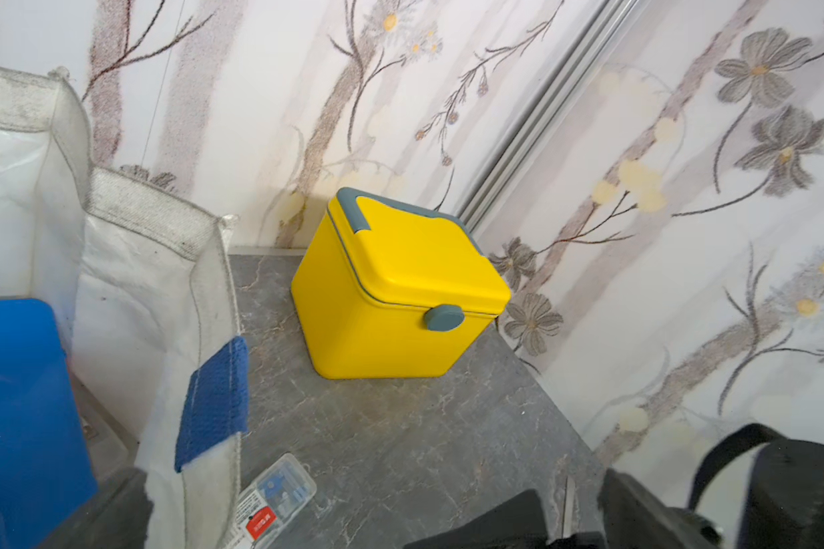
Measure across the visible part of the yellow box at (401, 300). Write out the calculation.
Physical span ≈ 23.2 cm
Endpoints: (297, 271), (487, 325)
Apparent span = √((487 - 297)² + (325 - 271)²) = 198 px
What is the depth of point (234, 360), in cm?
17.8
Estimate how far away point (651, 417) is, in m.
0.659
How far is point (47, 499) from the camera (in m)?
0.227
